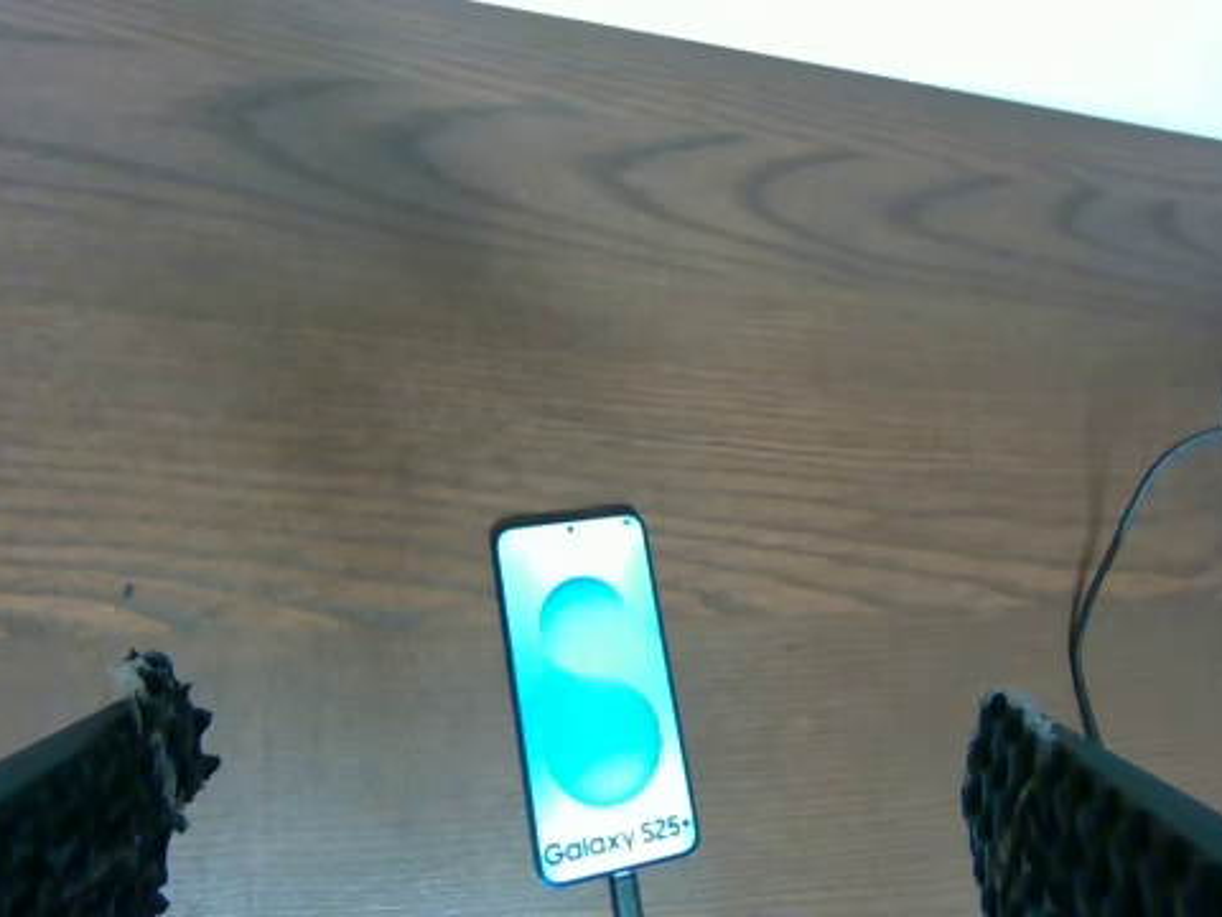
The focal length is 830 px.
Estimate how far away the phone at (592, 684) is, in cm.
36.8
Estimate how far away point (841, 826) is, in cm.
39.9
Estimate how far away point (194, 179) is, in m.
0.396
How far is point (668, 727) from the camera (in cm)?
38.1
